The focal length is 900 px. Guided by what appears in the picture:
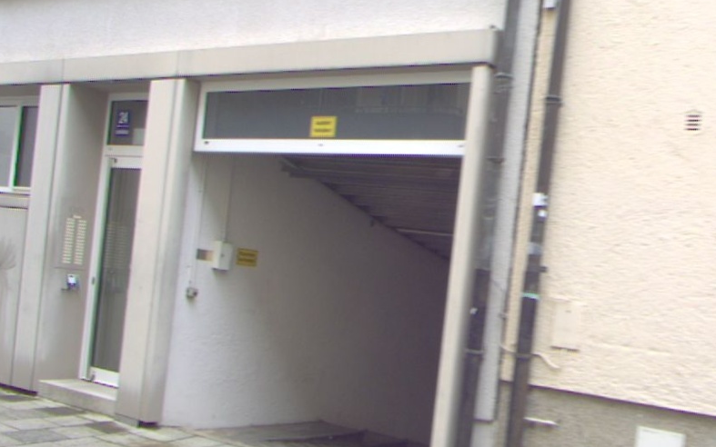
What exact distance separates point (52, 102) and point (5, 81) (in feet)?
2.95

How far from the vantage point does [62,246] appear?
29.7 ft

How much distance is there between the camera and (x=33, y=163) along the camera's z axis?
32.9 ft

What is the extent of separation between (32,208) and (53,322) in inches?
42.9

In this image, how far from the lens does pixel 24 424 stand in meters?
7.63

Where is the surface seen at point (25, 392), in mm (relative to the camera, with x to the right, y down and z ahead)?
(-3094, 1595, 9098)

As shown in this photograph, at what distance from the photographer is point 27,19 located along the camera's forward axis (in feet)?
32.6

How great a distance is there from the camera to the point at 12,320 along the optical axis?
9314 millimetres

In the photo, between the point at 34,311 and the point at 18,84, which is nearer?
the point at 34,311

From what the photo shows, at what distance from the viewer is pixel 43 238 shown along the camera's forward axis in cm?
913

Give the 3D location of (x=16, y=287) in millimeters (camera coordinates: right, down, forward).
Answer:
(-3194, 650, 9301)

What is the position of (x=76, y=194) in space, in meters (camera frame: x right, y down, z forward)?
(-2.58, -0.21, 9.17)

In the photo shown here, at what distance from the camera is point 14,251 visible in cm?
936

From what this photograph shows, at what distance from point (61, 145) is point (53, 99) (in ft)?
1.47

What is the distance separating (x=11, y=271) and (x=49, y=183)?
961mm

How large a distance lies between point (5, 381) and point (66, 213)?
171 cm

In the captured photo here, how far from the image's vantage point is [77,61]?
9.00 meters

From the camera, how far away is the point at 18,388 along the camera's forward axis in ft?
30.3

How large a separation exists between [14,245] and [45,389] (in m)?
1.46
